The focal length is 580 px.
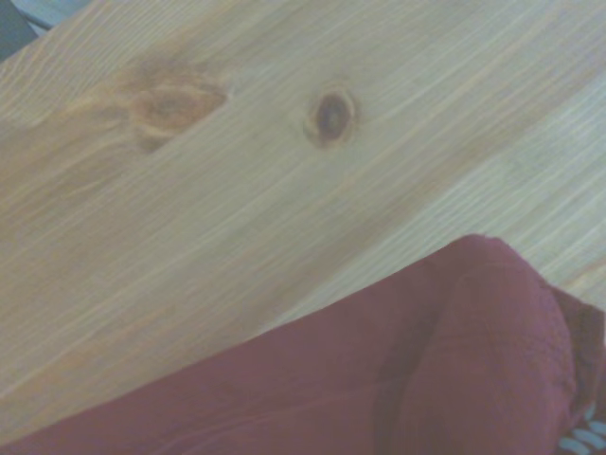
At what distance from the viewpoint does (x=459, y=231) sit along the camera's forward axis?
0.181 meters

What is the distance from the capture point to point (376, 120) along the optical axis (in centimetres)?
20.2

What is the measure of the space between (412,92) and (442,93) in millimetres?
10

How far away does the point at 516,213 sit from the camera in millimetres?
180

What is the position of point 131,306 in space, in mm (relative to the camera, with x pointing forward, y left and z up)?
(195, 57, -25)

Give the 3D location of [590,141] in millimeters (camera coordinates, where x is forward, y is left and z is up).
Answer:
(184, -90, 28)

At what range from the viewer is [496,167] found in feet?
0.613

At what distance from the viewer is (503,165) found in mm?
187

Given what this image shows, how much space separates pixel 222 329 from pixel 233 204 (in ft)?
0.145

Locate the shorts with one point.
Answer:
(425, 379)

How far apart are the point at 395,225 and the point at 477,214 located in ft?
0.083

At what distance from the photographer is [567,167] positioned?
7.17 inches

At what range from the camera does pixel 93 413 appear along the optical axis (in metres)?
0.183

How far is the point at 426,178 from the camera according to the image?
7.49 inches

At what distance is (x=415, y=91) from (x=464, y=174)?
0.120 feet
